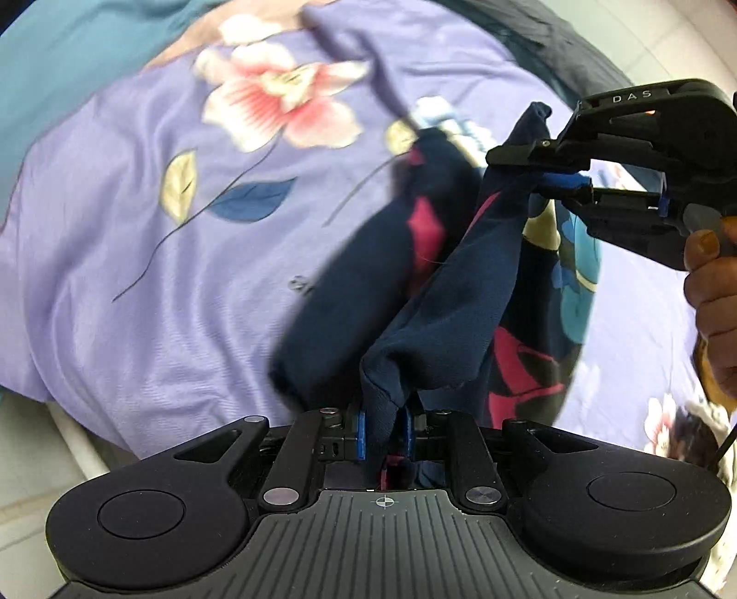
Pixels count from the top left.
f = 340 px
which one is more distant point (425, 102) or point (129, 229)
point (425, 102)
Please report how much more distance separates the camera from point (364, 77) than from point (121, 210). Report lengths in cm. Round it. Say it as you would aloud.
twelve centimetres
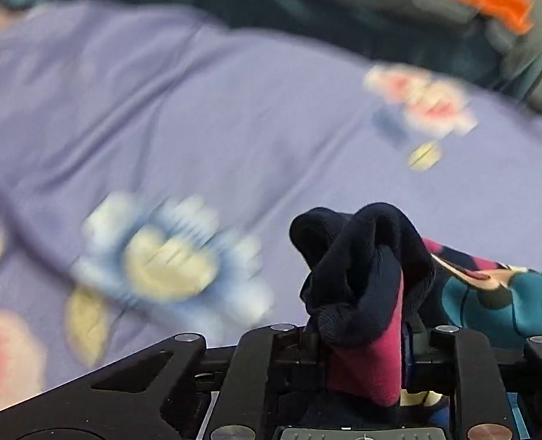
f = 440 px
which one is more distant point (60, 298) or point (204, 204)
point (204, 204)
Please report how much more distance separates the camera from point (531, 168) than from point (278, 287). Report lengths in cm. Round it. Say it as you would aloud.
nineteen centimetres
